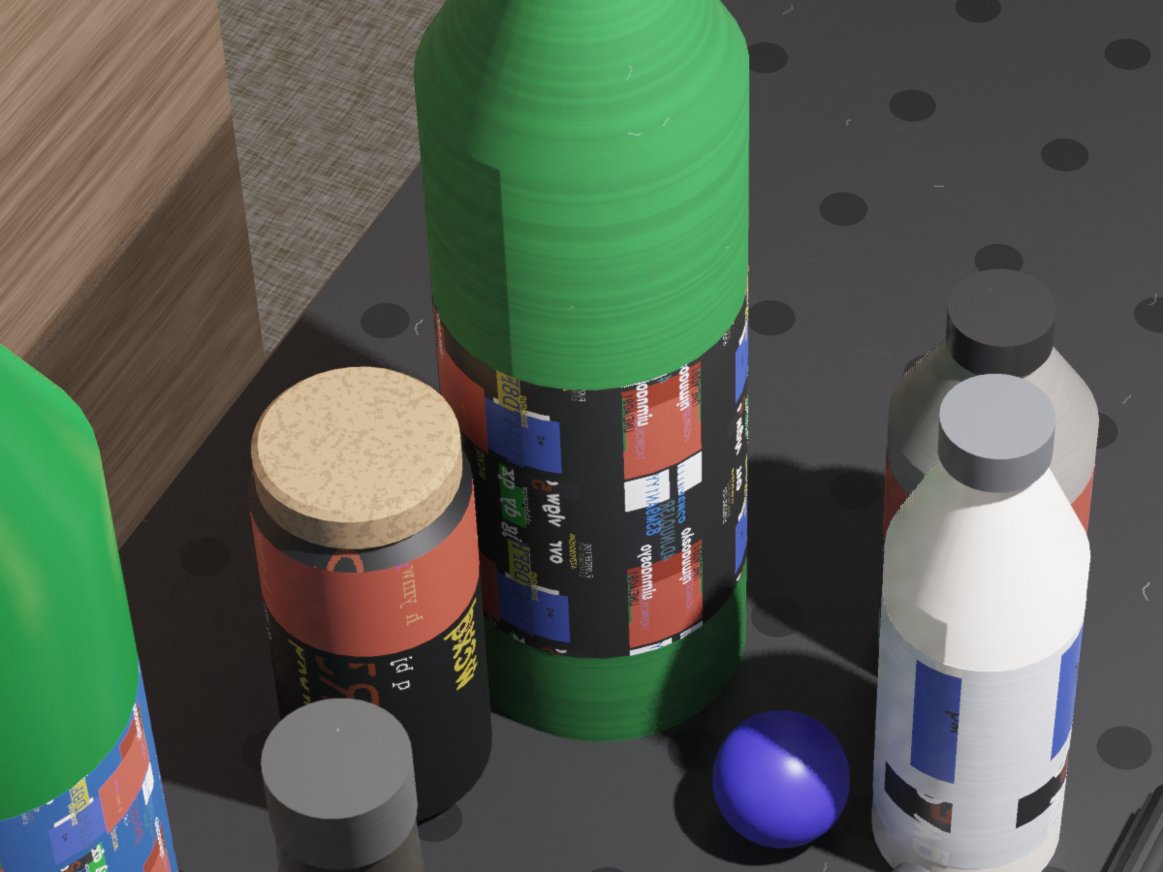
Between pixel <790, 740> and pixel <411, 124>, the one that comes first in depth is pixel <790, 740>.
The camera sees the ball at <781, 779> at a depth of 1065 mm.
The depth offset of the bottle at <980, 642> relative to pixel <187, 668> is -152 mm.
